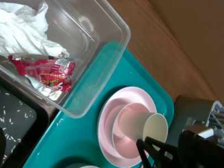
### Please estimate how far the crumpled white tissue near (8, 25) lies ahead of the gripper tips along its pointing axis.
About 20.5cm

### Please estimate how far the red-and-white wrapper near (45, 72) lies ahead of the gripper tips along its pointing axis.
About 19.8cm

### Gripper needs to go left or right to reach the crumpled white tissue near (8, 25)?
Left

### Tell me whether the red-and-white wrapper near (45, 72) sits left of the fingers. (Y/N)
Y

